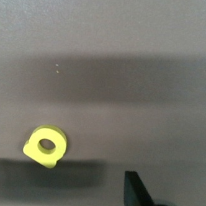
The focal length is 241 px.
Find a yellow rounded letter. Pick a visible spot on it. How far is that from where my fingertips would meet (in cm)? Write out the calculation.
Where the fingertips would meet: pixel (56, 176), depth ≈ 16.4 cm
Yellow rounded letter: pixel (35, 150), depth ≈ 15.4 cm
Ahead = object depth - fingertip depth = 15.4 - 16.4 = -1.0 cm
Right of the fingertips ≈ -1.3 cm
Down from the fingertips ≈ -2.0 cm
Straight-line distance = √(ahead² + right² + down²) = √((-1.0)² + (-1.3)² + (-2.0)²) = 2.6 cm
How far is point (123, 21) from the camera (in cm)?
14.3
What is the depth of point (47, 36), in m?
0.145
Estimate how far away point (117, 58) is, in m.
0.148
